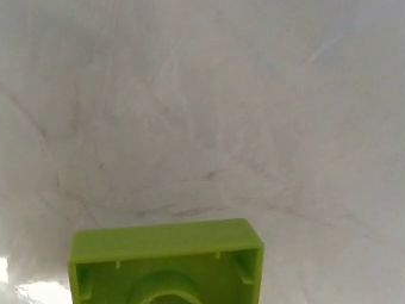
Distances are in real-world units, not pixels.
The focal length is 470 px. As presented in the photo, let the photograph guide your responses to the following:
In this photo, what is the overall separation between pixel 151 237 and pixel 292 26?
5.8cm

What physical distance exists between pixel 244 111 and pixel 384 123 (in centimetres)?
3.6

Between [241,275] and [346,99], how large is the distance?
0.184 feet

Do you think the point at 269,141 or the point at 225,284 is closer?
the point at 225,284

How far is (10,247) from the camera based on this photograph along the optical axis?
10.2 centimetres

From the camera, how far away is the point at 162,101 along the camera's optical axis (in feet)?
0.338

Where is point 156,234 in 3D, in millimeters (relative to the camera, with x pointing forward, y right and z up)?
(80, -8, -14)

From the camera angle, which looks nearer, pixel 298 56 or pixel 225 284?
pixel 225 284

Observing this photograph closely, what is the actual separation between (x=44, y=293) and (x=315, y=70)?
0.082m

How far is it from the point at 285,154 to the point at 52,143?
54mm

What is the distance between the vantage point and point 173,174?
108 mm

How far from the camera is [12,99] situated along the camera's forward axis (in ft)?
0.311

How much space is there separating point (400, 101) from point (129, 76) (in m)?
0.066

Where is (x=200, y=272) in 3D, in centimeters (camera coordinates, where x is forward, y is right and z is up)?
(8.1, 0.0, -2.1)

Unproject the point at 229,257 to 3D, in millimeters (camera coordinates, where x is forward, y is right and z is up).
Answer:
(81, 5, -18)

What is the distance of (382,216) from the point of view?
12.5 cm

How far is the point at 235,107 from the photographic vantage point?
0.107m

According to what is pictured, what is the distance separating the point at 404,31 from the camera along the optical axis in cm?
11.3

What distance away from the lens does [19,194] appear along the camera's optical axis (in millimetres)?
100

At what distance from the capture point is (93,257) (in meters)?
0.072
